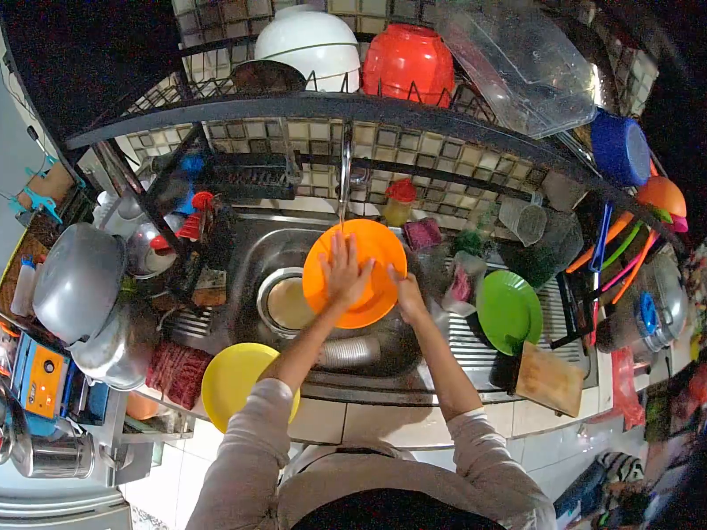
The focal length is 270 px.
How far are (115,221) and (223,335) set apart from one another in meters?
0.44

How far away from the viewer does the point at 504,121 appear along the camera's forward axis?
0.19 m

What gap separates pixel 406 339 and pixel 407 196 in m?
0.37

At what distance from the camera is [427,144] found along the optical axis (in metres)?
0.56

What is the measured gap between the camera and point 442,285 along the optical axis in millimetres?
655

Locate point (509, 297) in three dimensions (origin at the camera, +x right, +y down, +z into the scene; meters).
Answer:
(0.402, 0.079, 0.612)

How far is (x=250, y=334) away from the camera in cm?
58.6

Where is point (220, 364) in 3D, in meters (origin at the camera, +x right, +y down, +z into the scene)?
(-0.237, 0.182, 0.426)

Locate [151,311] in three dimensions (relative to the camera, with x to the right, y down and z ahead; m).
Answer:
(-0.467, 0.107, 0.499)

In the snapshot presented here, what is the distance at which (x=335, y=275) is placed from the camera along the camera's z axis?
55.1 cm

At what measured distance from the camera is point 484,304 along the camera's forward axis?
0.60 metres

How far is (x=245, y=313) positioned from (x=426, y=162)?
1.859 ft

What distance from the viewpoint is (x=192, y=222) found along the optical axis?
0.43 meters

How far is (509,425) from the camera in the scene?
0.47m

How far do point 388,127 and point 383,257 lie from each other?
0.28 meters

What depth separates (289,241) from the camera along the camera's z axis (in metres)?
0.78
